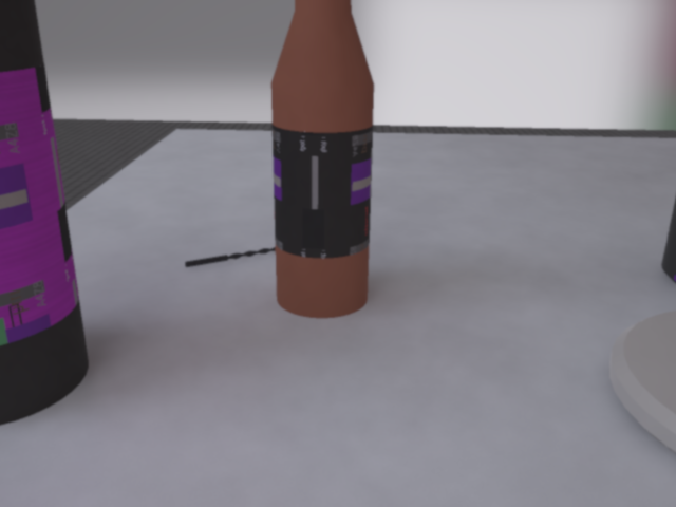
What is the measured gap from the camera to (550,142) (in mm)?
906

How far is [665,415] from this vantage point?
28.5cm

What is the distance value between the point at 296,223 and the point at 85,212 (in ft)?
0.951

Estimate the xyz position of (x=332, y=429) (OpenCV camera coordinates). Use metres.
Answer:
(-0.003, 0.081, 0.299)

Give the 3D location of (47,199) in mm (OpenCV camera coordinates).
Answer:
(-130, -24, 292)

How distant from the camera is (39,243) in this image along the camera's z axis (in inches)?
11.45

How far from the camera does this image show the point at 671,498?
260 mm

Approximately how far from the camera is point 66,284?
312mm

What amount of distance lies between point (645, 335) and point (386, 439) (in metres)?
0.160

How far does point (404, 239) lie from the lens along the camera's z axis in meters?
0.534

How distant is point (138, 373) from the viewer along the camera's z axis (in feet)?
1.120

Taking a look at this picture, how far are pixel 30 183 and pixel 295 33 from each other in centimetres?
16.0

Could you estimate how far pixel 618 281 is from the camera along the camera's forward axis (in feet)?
1.507

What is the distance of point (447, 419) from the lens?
0.306 m

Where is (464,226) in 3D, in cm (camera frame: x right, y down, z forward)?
(11.0, -2.4, 56.6)
